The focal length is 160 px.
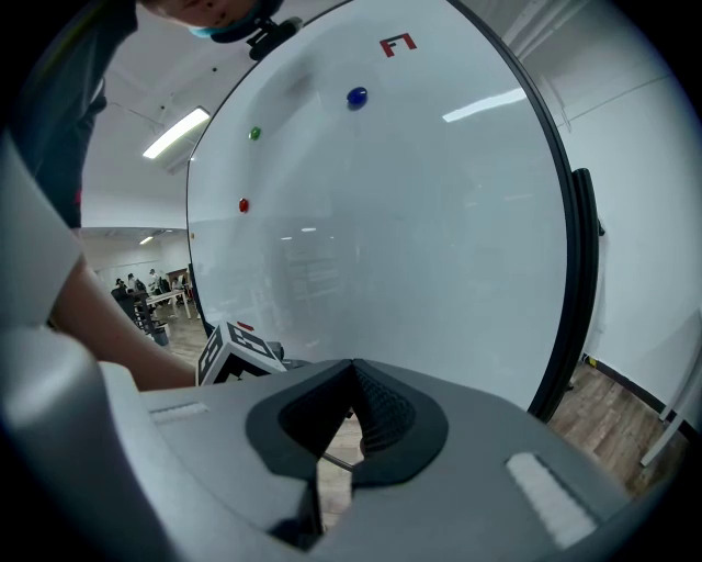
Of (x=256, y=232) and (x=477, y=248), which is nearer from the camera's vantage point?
(x=477, y=248)

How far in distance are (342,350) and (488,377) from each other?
21.6cm

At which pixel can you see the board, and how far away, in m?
(417, 198), 0.166 m

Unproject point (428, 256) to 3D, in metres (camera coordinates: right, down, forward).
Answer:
(0.084, -0.026, 0.175)

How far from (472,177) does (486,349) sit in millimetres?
194

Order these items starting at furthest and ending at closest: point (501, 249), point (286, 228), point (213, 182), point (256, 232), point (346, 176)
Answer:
point (213, 182)
point (256, 232)
point (286, 228)
point (346, 176)
point (501, 249)

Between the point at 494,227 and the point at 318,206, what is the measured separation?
0.729 ft

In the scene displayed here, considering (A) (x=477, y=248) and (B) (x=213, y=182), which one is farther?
(B) (x=213, y=182)

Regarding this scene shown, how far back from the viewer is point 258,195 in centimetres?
29.1

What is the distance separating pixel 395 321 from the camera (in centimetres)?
20.9

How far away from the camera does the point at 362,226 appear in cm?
20.4

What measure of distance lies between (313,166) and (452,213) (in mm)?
205

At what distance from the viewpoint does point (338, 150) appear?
7.68 inches

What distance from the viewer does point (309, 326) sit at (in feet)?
0.939

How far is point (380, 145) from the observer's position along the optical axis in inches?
6.67

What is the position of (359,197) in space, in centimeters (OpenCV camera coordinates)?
(0.8, -10.5, 19.7)

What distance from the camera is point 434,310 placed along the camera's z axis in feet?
0.597

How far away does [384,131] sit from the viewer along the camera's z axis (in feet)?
0.532
